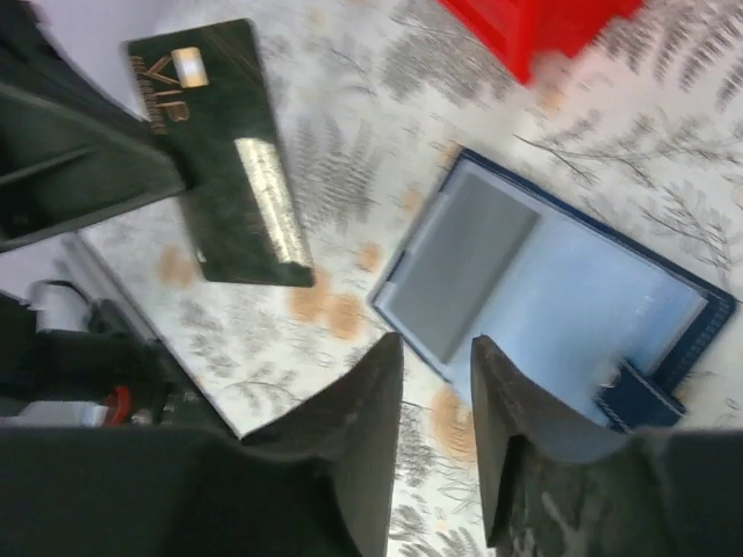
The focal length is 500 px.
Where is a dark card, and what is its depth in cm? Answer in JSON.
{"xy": [196, 64], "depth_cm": 15.7}
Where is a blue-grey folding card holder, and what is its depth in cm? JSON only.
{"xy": [514, 272], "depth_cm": 23.0}
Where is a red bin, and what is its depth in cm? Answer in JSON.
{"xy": [525, 28], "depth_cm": 20.7}
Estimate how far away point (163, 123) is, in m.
0.17
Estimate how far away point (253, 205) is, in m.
0.17
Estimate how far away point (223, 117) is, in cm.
16.2
